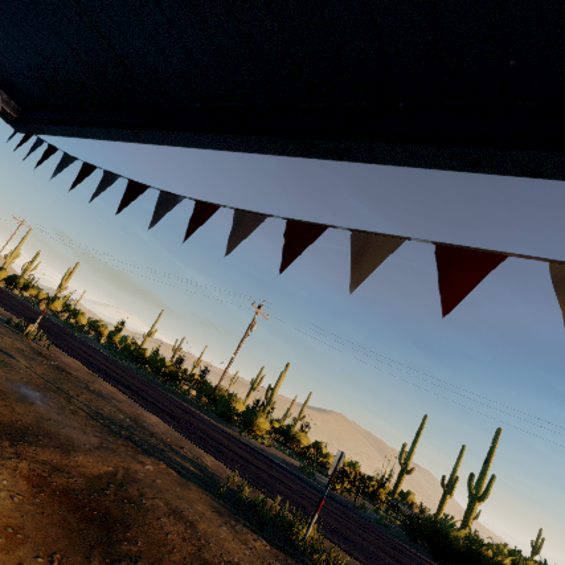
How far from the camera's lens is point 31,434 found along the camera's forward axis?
5.88m

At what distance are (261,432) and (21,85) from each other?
22703 millimetres

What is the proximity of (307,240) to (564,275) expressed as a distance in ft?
4.40

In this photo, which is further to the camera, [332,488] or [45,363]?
[332,488]

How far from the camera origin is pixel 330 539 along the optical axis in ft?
30.9

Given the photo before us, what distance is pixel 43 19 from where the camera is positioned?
3.91m

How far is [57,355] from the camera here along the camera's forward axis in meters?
14.1

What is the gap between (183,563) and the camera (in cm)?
476

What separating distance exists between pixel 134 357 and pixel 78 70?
98.5 feet

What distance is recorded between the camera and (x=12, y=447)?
197 inches

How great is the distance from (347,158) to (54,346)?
16733 millimetres

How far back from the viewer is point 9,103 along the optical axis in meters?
6.19

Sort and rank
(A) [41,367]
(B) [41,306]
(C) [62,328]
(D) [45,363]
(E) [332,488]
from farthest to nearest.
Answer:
(B) [41,306], (C) [62,328], (E) [332,488], (D) [45,363], (A) [41,367]

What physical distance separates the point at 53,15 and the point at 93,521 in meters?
5.24

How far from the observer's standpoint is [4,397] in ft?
22.3

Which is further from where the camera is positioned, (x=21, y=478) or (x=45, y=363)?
(x=45, y=363)

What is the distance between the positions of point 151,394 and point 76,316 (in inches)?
1257

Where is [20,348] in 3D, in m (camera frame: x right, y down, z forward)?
(-7.85, 1.96, 11.84)

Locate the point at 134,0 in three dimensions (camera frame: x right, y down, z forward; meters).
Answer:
(-1.17, -2.22, 3.17)

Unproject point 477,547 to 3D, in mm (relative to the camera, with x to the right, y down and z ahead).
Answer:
(7440, 10300, 17757)

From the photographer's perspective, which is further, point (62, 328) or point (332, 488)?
point (62, 328)

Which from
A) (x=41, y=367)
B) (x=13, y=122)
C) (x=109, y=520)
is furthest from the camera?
(x=41, y=367)

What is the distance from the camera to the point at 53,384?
9.68 m
